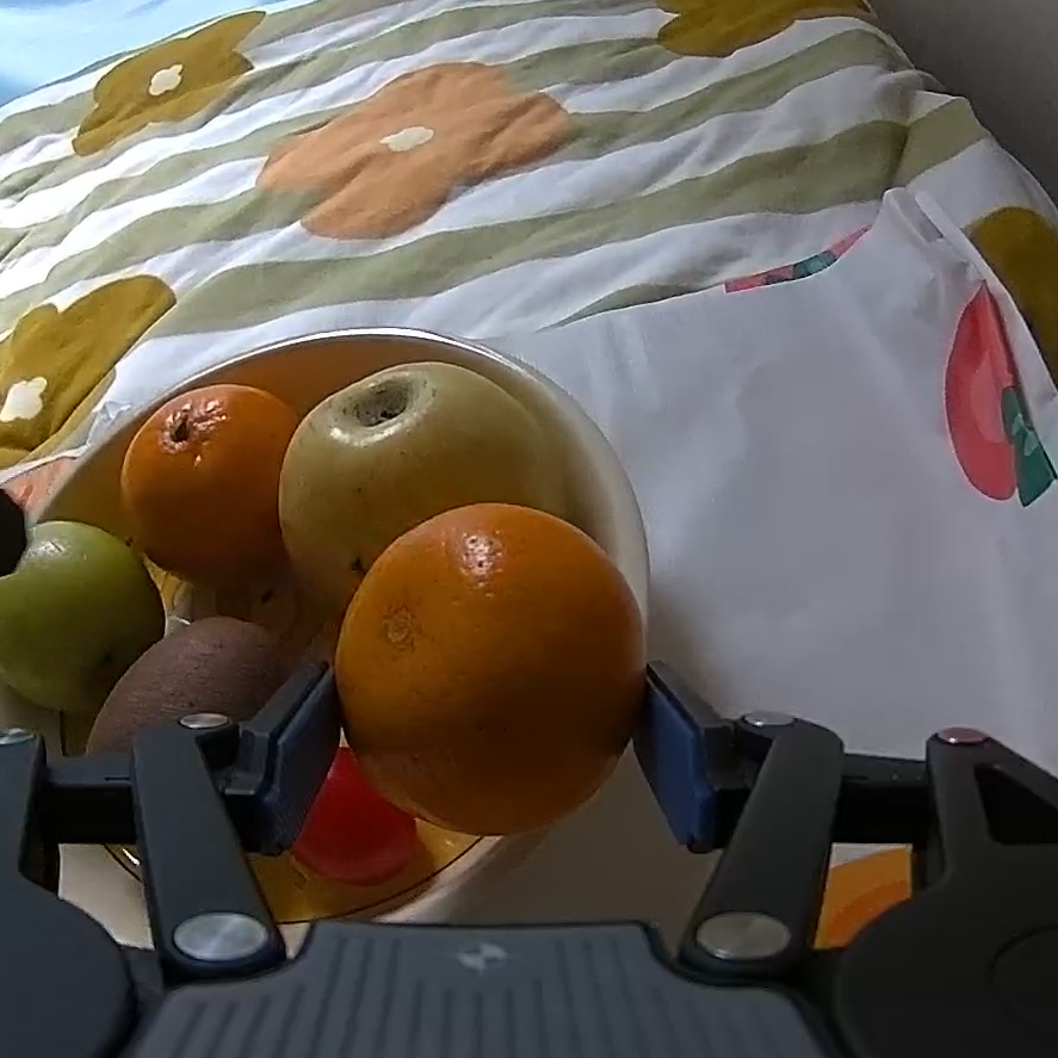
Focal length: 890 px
**Give your best guess for how wide the large orange at (489, 659) is. No need to be exact.**
5 cm.

**Which is closest to the camera between the cherry tomato at (357, 836) and the bowl?**
The cherry tomato.

